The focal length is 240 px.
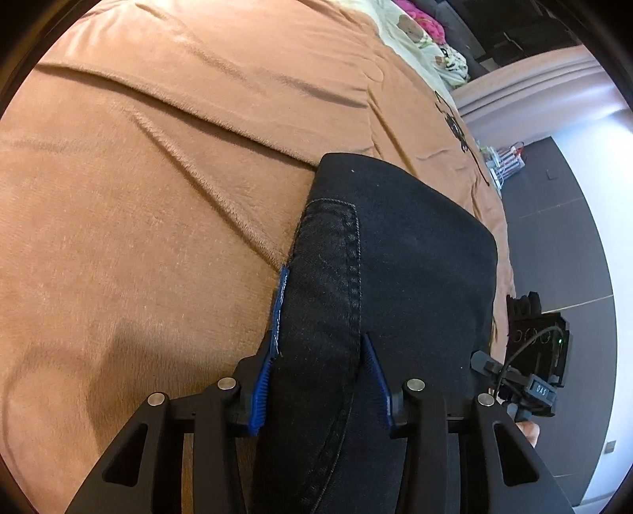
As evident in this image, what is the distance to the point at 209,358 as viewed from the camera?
9.8 cm

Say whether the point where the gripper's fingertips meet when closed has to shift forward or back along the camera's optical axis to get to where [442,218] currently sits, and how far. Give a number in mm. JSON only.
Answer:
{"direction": "forward", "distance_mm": 32}

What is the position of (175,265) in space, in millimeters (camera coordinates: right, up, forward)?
(-65, 3, 98)

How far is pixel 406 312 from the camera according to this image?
134 mm

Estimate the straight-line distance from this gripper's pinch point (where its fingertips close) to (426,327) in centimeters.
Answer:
6.8

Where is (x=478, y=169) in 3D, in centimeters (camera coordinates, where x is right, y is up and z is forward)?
(46.8, 30.1, 55.3)

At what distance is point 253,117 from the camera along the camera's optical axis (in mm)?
143

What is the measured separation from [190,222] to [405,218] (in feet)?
0.414

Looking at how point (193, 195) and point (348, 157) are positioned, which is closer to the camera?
point (193, 195)

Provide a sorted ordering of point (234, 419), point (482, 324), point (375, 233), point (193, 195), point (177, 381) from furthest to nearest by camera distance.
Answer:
point (482, 324) → point (375, 233) → point (193, 195) → point (177, 381) → point (234, 419)

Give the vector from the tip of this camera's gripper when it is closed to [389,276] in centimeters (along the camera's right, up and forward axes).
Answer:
(4.0, 3.3, 0.3)

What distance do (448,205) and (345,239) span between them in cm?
10.7

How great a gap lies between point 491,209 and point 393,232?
593 millimetres

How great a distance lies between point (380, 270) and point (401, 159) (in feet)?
0.699

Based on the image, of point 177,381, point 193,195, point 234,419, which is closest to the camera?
point 234,419

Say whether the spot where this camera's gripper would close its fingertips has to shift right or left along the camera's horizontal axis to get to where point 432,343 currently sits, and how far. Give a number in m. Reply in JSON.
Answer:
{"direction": "right", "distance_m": 0.073}

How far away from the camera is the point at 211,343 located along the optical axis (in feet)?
0.330

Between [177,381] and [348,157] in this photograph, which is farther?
[348,157]

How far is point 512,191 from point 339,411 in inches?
74.53

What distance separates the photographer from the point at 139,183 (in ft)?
0.302

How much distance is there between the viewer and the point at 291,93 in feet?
0.575

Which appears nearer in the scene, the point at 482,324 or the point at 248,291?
the point at 248,291

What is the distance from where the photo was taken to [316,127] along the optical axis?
18.2cm

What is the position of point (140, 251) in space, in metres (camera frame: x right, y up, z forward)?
(-0.080, 0.009, 0.089)

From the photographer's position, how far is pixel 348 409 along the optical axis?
0.089m

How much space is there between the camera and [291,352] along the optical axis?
3.79 inches
